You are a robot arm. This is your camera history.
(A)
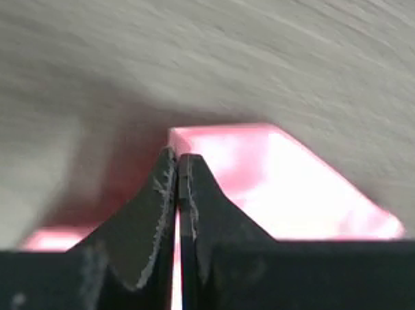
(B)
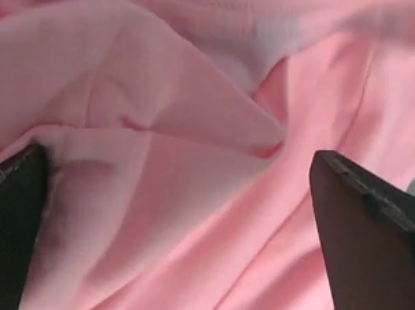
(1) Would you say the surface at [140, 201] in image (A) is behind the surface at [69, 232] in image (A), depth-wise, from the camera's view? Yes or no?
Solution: no
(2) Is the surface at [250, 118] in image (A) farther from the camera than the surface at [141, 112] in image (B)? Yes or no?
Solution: yes
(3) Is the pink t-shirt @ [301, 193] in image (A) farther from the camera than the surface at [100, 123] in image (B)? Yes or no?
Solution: yes
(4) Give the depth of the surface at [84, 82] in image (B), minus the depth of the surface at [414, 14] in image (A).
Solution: -93 mm
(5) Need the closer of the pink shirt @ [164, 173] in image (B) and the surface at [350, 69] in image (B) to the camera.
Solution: the pink shirt @ [164, 173] in image (B)
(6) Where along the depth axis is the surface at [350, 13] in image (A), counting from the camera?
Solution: 209 mm
